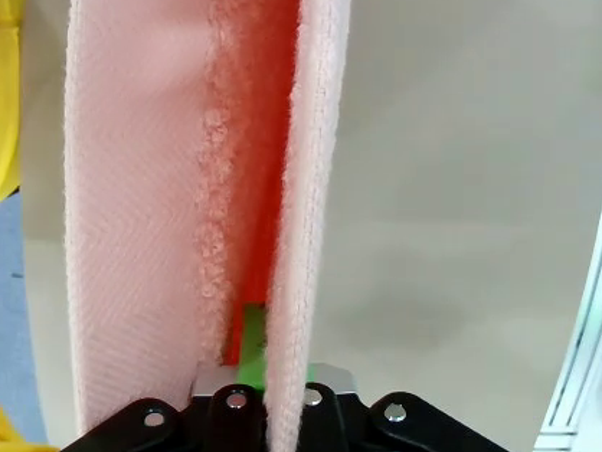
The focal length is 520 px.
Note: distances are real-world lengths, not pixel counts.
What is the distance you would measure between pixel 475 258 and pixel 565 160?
12.6 centimetres

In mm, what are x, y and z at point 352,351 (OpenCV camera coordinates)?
(52, 127, 516)

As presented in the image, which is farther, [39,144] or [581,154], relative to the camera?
[39,144]

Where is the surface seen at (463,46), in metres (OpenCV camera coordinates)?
(0.145, -0.156, 0.429)

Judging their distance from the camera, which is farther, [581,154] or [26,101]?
[26,101]

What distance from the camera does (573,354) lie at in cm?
64.0

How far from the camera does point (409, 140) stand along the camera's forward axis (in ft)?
1.496

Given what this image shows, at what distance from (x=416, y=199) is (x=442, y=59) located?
12.8 cm

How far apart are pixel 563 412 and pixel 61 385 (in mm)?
685

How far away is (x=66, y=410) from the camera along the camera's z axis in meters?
0.589

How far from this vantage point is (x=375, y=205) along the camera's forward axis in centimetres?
47.5

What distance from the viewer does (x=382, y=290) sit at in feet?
1.626

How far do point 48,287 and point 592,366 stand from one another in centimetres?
71.3

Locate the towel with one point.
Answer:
(193, 157)

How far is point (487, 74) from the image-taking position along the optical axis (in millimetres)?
432

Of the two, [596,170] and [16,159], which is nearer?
[596,170]

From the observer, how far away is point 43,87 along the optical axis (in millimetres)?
484

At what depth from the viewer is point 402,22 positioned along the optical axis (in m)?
0.429
